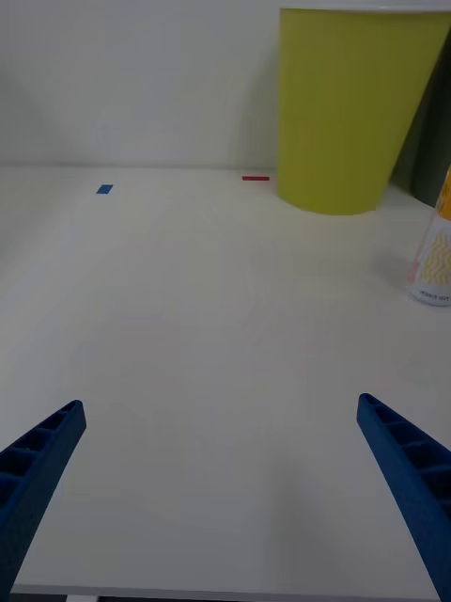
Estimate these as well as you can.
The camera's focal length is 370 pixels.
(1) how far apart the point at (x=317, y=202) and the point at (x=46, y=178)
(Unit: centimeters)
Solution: 44.2 cm
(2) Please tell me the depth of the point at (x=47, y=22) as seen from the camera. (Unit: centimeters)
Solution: 52.2 cm
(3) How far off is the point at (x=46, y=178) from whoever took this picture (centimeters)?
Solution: 61.0 cm
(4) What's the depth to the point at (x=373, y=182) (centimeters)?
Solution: 49.1 cm
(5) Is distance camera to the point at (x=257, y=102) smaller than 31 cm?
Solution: no
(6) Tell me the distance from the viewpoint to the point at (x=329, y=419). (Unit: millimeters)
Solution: 263 mm
